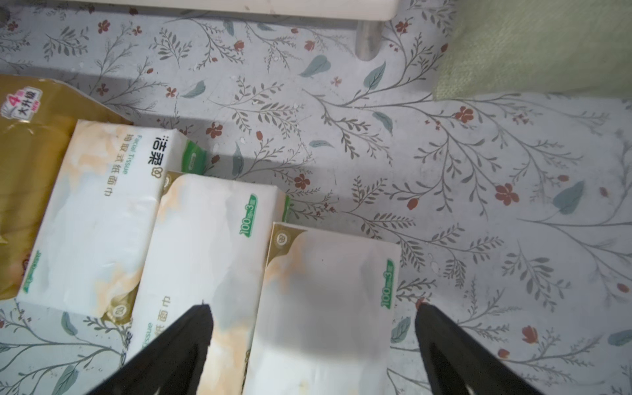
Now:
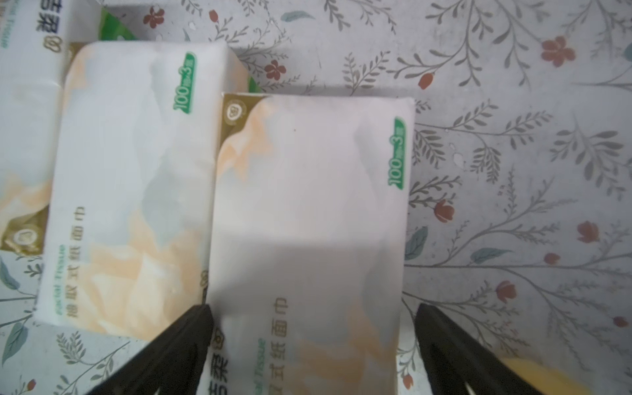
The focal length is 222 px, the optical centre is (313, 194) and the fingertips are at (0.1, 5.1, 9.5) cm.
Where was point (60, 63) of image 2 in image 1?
[159, 184]
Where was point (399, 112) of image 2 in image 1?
[390, 255]
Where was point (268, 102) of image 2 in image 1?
[305, 236]
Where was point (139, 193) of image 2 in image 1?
[210, 292]
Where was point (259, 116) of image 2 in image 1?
[299, 245]
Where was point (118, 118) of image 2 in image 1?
[200, 235]
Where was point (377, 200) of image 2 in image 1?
[372, 317]
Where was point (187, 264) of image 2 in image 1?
[237, 345]
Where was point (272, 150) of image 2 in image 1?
[304, 273]
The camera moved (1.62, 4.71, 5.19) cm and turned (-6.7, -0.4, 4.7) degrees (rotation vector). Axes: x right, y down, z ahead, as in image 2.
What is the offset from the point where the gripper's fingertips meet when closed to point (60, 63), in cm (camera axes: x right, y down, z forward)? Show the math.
Match in image 1: (159, 184)
Lens distortion: small
With the camera's turn undone = (159, 184) rotated by (6.7, 0.4, -4.7) degrees = (159, 171)
Disparity in y = 171 − 63 = 108 px
Pixels from centre = 171 − 194 = -23 px
Depth = (focal length × move down − pixels from centre × move ahead) ÷ disparity = (222 × 4.71 − (-23) × 5.19) ÷ 108 = (1045.62 − (-119.37)) ÷ 108 = 1164.99 ÷ 108 = 10.8 cm
Right of the camera ≈ -12.4 cm
Down from the camera ≈ -6.0 cm
Offset = (right, down, depth) − fingertips = (-12.4, -6.0, 10.8) − (0.1, 5.1, 9.5) = (-12.5, -11.1, 1.3) cm
Between the fingers? no
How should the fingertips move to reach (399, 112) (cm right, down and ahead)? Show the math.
Match in image 1: (390, 255)
Lens distortion: small, but non-square pixels can throw off triangulation
Depth ≈ 9.2 cm
Right of the camera ≈ 3.6 cm
Down from the camera ≈ -3.2 cm
Offset = (right, down, depth) − fingertips = (3.6, -3.2, 9.2) − (0.1, 5.1, 9.5) = (3.5, -8.3, -0.3) cm
Between the fingers? no
